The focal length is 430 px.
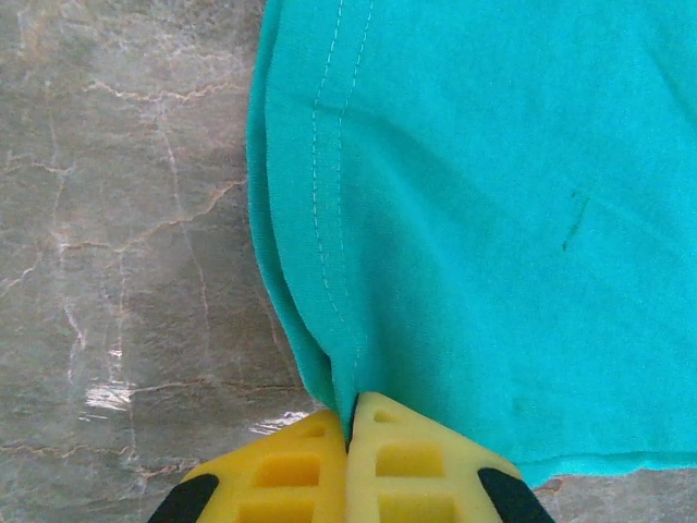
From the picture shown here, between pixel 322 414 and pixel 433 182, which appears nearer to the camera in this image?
pixel 322 414

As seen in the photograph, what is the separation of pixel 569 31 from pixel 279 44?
7.6cm

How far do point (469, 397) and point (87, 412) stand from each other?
0.313 ft

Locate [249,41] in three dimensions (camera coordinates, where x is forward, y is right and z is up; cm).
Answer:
(9.3, -2.0, 4.8)

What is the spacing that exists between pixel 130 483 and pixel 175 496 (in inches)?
2.24

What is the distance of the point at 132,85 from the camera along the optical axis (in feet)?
0.292

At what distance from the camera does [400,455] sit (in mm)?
71

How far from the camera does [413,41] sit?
10.2cm

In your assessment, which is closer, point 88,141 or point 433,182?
point 88,141

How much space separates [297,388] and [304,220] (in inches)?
1.66

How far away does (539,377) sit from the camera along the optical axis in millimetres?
124

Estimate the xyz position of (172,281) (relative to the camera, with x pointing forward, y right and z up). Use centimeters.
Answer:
(9.8, -3.9, -0.4)

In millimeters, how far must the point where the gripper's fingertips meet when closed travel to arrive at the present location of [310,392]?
15

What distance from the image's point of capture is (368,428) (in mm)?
77

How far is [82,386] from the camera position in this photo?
97 millimetres

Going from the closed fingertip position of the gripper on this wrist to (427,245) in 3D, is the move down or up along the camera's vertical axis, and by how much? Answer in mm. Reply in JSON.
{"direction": "up", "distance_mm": 39}

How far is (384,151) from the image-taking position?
0.105 metres

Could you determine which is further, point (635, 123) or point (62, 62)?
point (635, 123)

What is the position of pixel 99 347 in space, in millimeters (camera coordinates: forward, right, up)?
(96, -55, -19)

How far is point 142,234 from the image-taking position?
94mm

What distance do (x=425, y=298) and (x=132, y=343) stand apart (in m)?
0.071

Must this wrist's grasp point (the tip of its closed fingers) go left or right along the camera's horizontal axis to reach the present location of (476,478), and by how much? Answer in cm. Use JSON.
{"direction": "right", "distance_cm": 1.8}

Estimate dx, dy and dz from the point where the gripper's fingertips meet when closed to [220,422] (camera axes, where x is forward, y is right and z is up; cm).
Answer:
(1.2, -3.1, -0.5)

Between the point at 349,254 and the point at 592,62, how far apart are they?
0.084 meters

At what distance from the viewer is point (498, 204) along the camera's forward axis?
114mm
